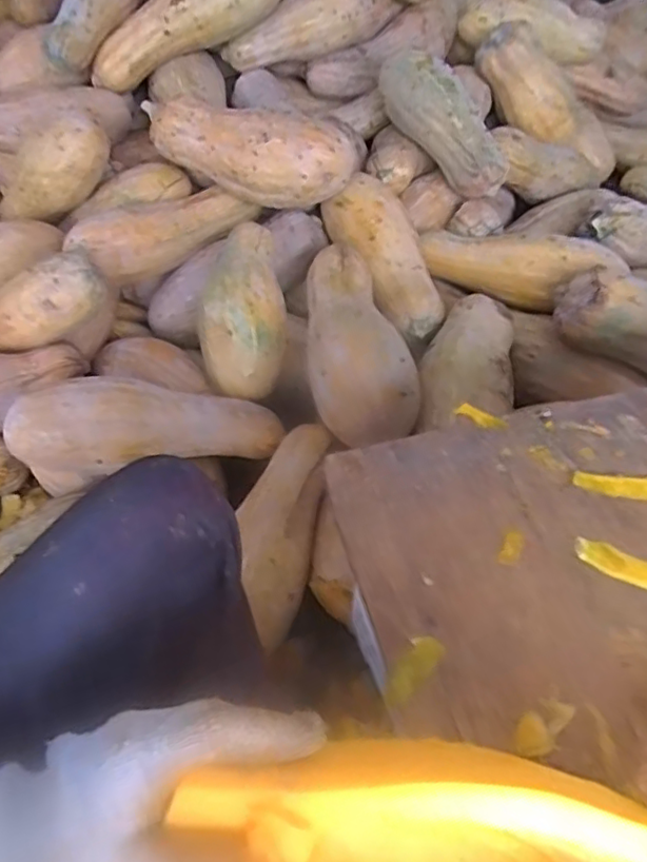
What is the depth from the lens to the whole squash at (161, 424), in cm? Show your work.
Opposite edges: (8, 450), (267, 408)
True size across the line of sight ~ 34.0 cm
Size in pixels = sqrt((267 - 8)**2 + (450 - 408)**2) = 262 px
Focal length ~ 620 px
Distance from the camera = focal length * true size / size in pixels = 620 * 34.0 / 262 = 80.5 cm
